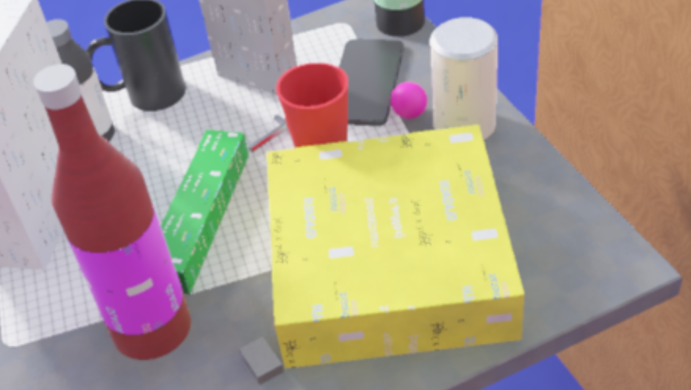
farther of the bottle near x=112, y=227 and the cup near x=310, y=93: the cup
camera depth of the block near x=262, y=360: 886 mm
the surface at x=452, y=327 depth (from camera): 869 mm
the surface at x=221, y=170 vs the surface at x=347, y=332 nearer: the surface at x=347, y=332
